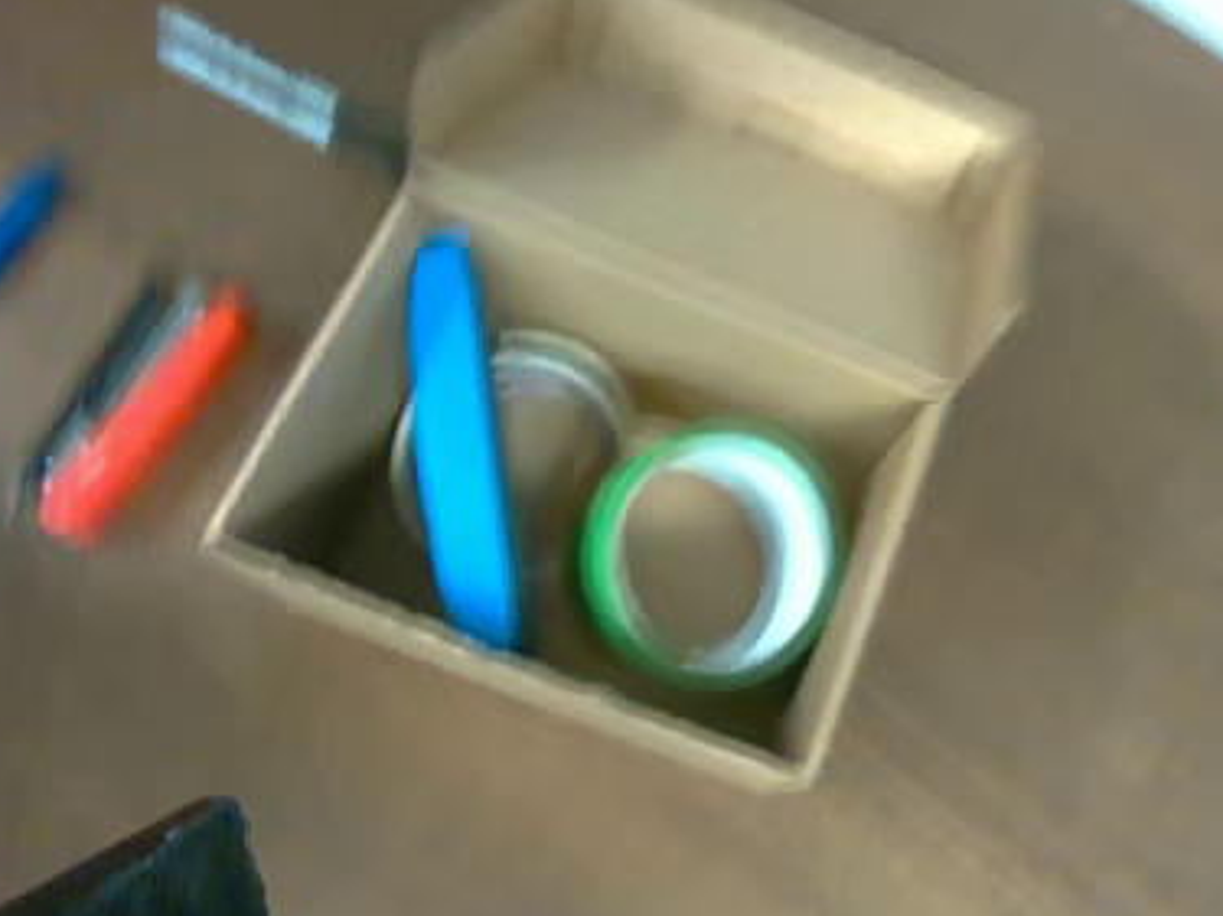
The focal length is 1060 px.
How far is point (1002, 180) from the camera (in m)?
0.420
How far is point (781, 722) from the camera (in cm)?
38.1
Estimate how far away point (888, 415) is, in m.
0.375
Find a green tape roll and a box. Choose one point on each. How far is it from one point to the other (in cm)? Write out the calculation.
Green tape roll: at (735, 454), depth ≈ 38.1 cm
Box: at (735, 193), depth ≈ 39.8 cm
Difference across the image ≈ 9.8 cm
Depth difference = 39.8 - 38.1 = 1.7 cm
Total distance = √(difference across the image² + depth difference²) = √(9.8² + 1.7²) = 9.9 cm
